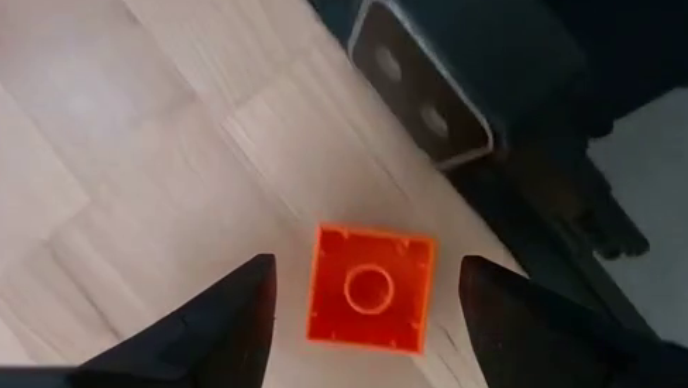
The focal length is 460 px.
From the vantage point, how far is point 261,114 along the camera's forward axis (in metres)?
0.143

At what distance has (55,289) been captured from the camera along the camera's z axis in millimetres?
141

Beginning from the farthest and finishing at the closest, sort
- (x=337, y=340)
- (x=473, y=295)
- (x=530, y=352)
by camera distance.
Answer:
(x=337, y=340) → (x=473, y=295) → (x=530, y=352)

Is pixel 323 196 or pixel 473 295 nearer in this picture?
pixel 473 295

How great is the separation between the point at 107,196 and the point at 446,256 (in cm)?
10.9

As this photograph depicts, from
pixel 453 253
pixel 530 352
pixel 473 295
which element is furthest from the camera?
pixel 453 253

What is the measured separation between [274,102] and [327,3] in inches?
1.39

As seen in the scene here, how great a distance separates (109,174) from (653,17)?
0.179 m

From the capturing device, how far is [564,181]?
0.480 ft

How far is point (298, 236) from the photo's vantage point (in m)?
0.144

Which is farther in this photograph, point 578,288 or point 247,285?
point 578,288

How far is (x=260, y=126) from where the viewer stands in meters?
0.143

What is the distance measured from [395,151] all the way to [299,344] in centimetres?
6.8

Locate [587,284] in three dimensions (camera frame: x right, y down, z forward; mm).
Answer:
(77, 29, 147)

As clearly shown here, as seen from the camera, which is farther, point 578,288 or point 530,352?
point 578,288

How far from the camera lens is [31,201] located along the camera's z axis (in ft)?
0.463

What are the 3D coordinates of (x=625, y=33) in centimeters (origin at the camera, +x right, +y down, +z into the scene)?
(8.9, -5.1, 14.8)

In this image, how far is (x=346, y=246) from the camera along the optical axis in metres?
0.128

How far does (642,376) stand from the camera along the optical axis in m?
0.057

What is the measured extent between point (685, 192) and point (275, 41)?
0.454 ft

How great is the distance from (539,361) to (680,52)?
0.416 feet

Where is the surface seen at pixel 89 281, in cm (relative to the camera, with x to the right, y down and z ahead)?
(-8.1, 2.8, 14.1)

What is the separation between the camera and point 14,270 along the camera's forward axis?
0.141 m
